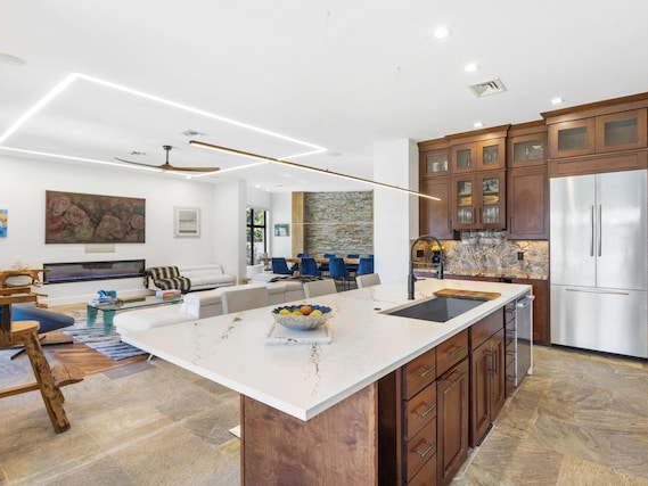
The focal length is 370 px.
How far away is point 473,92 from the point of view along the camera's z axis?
148 inches

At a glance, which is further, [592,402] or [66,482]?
[592,402]

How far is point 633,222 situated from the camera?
3.73 metres

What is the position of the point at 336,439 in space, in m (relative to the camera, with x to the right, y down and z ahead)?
(0.05, 0.73, 1.36)

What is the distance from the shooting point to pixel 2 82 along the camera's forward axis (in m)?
3.69

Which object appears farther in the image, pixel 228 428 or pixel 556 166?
pixel 556 166

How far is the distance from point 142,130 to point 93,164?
324 cm

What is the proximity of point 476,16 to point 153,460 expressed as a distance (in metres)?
3.51

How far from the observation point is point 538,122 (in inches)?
180

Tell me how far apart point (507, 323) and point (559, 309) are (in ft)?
6.67

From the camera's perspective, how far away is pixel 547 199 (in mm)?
4464

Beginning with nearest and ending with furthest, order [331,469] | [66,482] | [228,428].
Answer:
[331,469], [66,482], [228,428]

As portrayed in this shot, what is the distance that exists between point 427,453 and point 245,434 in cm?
82

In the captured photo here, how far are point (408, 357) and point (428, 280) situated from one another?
2.51m

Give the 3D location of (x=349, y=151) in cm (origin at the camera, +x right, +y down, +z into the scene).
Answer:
(44, -158, 640)

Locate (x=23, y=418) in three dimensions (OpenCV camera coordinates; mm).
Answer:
(-2163, 1264, 2739)

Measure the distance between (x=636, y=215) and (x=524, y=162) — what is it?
140cm

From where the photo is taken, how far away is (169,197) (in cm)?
911

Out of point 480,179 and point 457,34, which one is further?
point 480,179

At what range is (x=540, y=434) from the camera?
2419 mm

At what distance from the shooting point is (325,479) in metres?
1.39

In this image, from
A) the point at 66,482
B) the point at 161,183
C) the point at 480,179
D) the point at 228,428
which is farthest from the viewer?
the point at 161,183

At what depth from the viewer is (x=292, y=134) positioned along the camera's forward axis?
213 inches
